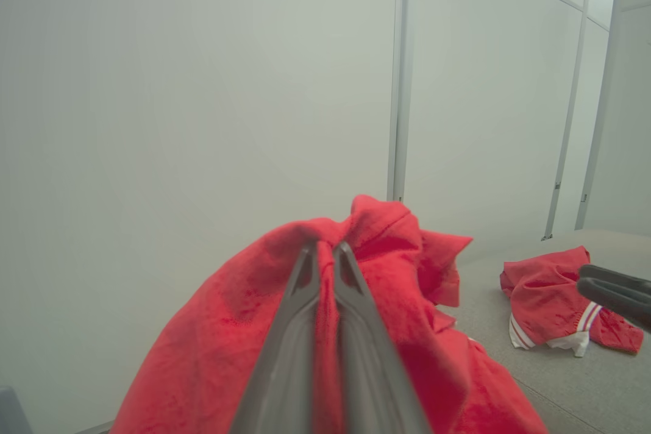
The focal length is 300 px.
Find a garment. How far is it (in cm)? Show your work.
Pixel: (557, 319)
Opposite edges: (561, 251), (580, 356)
Span in pixels = sqrt((580 - 561)^2 + (356 - 251)^2) = 107 px
True span: about 16.1 cm
Depth = focal length * true span / span in pixels = 300 * 16.1 / 107 = 45.1 cm
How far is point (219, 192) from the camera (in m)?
0.658
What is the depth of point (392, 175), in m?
0.914
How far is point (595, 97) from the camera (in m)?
1.253
